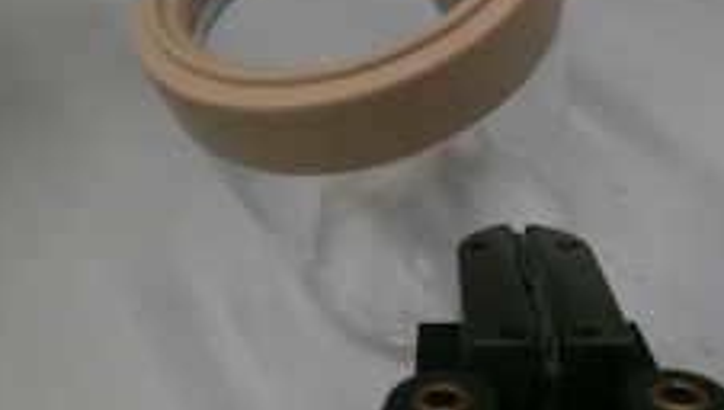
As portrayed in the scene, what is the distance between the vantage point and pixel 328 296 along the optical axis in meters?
0.196

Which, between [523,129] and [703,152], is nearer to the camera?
[703,152]

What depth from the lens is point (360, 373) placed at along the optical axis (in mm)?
180

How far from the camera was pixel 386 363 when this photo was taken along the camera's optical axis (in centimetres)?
17.9

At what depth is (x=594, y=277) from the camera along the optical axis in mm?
84

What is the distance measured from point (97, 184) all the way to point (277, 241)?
0.255 feet

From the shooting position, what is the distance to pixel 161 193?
0.788 ft

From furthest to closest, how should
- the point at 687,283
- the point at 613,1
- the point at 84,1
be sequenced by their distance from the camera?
1. the point at 84,1
2. the point at 613,1
3. the point at 687,283

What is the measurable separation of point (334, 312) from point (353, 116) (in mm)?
97

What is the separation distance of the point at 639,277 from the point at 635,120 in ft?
0.180

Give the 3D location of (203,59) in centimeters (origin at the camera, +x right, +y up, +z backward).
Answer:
(-2.5, 2.4, -11.9)

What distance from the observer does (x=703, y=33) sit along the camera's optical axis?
216 mm

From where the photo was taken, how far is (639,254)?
0.578 ft

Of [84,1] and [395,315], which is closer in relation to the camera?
[395,315]

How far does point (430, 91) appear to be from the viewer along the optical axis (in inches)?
4.13

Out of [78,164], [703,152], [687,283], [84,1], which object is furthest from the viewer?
[84,1]

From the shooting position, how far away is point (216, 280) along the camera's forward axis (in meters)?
0.212

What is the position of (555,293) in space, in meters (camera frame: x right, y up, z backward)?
(0.023, -0.011, -0.082)

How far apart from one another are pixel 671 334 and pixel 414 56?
10.3 cm

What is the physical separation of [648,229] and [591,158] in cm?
2.9

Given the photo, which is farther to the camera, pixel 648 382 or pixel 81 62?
pixel 81 62

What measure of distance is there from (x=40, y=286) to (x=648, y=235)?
18.4 cm

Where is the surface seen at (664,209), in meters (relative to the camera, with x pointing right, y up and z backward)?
(0.083, -0.001, -0.182)
